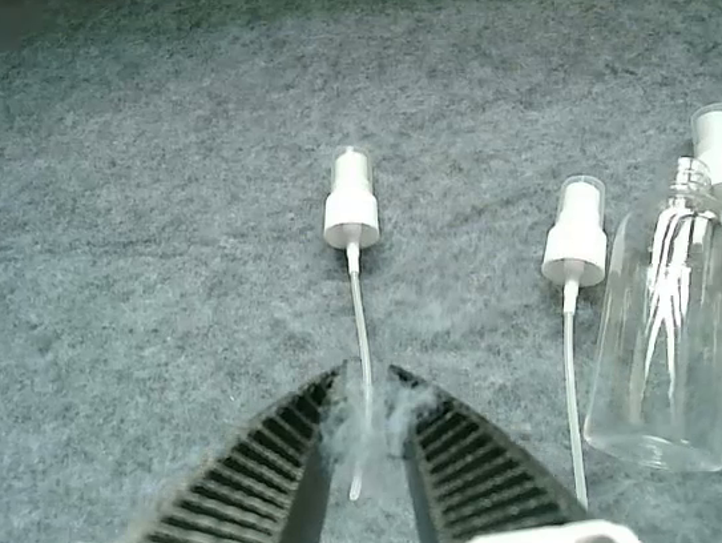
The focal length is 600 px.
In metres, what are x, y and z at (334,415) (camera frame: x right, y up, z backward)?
(-0.005, -0.029, -0.120)

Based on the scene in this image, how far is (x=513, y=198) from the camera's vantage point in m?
0.251

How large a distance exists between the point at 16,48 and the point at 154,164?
0.134m

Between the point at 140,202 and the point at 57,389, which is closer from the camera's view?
the point at 57,389

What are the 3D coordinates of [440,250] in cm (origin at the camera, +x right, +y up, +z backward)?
(3.3, 0.9, -24.7)

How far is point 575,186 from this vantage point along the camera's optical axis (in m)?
0.233

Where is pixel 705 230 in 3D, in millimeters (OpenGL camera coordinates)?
(121, 14, -207)

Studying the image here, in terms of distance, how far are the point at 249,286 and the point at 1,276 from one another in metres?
0.122

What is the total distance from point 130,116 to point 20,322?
0.114m

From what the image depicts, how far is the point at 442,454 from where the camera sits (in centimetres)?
10.3

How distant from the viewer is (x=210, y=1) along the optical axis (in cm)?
33.7

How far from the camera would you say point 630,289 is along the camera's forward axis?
0.730 ft

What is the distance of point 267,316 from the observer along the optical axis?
25.0 centimetres

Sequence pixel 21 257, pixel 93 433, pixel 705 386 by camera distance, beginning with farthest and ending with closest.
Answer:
pixel 21 257 → pixel 93 433 → pixel 705 386

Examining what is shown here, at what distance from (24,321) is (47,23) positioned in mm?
188

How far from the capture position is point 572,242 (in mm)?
220

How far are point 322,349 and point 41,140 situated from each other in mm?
195

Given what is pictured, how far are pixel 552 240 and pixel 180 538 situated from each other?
179 millimetres

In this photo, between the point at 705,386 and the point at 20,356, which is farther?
the point at 20,356

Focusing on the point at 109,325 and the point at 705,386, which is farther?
the point at 109,325

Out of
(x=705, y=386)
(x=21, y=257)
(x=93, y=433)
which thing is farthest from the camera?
(x=21, y=257)

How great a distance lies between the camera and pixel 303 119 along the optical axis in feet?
0.953

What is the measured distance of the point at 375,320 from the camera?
24.0 centimetres
